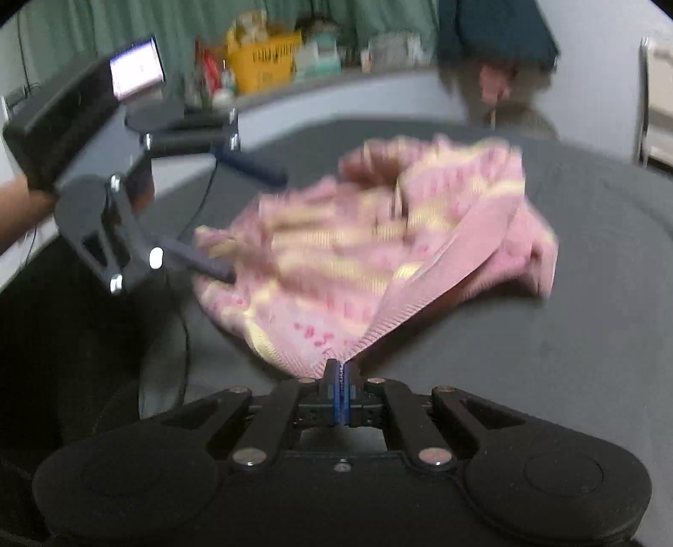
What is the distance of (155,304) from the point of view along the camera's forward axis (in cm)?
29.4

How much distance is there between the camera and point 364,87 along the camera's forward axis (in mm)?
1064

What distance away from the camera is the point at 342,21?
1318 millimetres

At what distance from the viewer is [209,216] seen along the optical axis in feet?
1.464

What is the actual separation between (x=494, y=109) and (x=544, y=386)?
1670 mm

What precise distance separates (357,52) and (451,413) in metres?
1.730

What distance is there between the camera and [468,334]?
192mm

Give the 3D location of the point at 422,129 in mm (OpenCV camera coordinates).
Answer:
(184, -316, 616)

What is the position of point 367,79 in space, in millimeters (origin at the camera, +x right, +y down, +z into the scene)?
(117, -762, 1058)

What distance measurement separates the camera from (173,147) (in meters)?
0.191

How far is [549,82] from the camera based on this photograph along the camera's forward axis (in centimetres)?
113.8

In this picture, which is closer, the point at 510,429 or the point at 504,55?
the point at 510,429

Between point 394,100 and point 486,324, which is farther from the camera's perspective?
point 394,100

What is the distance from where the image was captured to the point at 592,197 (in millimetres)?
288

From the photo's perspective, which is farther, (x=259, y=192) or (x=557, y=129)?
(x=557, y=129)

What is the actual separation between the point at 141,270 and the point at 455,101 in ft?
5.802

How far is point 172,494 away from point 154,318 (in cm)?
28.3
